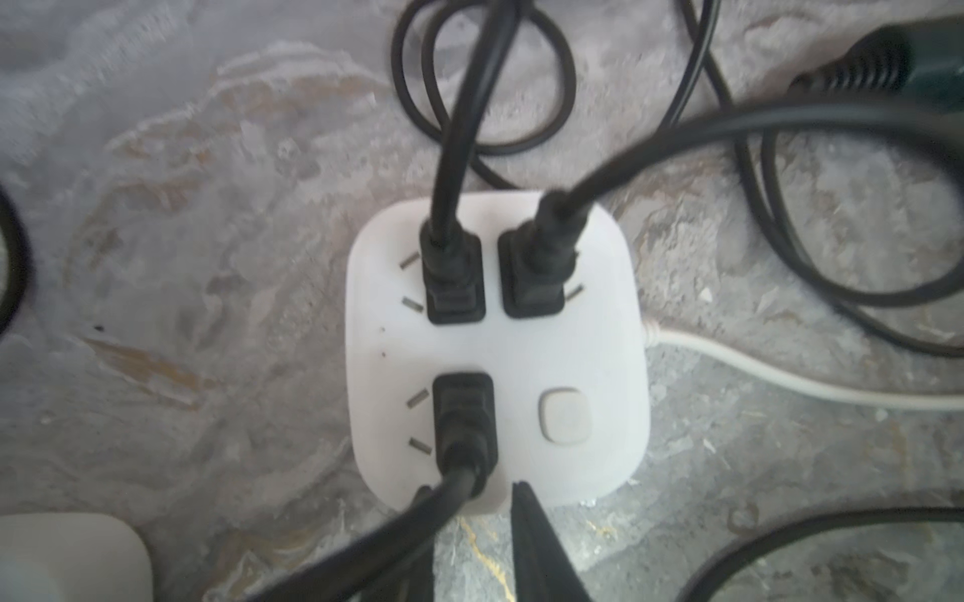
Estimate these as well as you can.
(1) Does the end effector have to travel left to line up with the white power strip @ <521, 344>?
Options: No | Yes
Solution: No
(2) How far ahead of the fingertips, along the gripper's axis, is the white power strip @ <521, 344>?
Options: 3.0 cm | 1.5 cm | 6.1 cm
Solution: 3.0 cm
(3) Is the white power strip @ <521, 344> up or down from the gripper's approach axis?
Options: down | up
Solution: up
